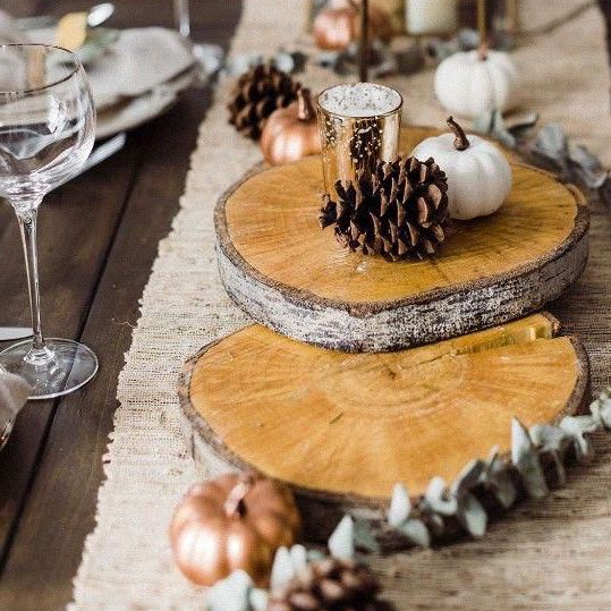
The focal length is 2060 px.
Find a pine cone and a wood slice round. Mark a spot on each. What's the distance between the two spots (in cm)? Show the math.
Pine cone: at (391, 211), depth ~ 132.8 cm
Wood slice round: at (373, 409), depth ~ 124.5 cm
Gap across the image ~ 11.5 cm
Depth gap = 132.8 - 124.5 = 8.3 cm
Straight-line distance = sqrt(gap across the image**2 + depth gap**2) = sqrt(11.5**2 + 8.3**2) = 14.2 cm
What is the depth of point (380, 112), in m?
1.371
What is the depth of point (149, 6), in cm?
189.8
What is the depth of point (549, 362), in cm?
128.4
